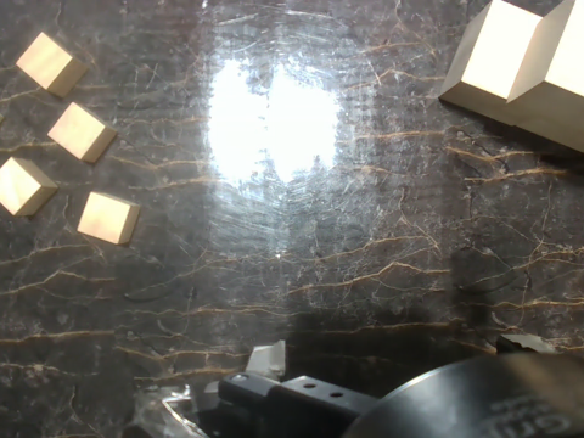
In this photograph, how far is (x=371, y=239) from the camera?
0.423 metres

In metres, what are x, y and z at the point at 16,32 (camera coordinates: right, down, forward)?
(-0.210, -0.142, 0.423)

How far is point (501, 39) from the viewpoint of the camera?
36.5cm

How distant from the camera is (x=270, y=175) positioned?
424 mm

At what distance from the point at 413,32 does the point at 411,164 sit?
0.329 feet

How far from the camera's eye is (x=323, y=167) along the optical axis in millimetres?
423

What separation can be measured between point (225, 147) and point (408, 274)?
6.73 inches

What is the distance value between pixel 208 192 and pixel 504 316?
0.247 metres

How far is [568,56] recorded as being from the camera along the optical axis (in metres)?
0.305

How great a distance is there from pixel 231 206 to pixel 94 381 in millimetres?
173

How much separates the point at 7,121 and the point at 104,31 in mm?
101

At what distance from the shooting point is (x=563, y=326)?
424 millimetres

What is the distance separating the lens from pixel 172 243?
42.5 centimetres

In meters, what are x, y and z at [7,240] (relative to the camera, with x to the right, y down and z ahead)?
(-0.219, 0.016, 0.426)

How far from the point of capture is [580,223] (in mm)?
424

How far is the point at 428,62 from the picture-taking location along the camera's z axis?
1.382 ft

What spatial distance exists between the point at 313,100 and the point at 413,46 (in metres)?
0.086

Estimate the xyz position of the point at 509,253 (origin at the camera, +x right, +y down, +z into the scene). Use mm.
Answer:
(167, 27, 424)
